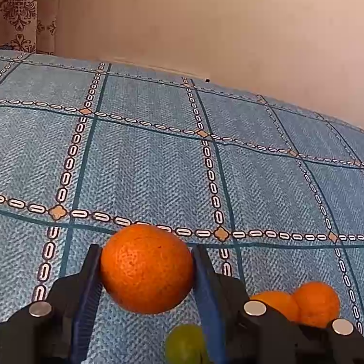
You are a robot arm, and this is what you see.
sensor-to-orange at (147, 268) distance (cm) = 10
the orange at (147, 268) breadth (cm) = 4
